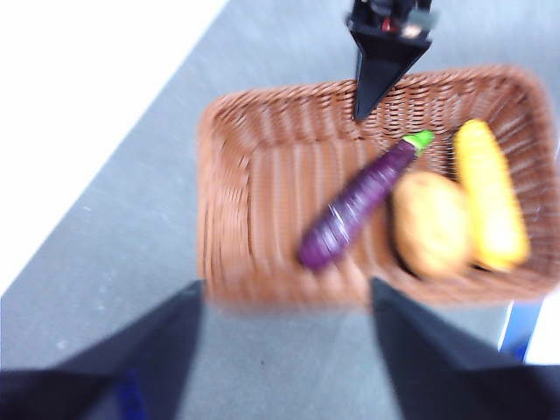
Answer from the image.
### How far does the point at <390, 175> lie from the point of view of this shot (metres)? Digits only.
0.382

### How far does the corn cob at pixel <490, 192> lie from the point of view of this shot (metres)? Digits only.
0.354

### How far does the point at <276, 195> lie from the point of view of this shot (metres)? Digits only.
0.431

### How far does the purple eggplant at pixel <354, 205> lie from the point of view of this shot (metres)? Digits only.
0.372

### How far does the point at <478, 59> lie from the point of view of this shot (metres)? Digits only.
0.651

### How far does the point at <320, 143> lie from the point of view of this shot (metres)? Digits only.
0.450

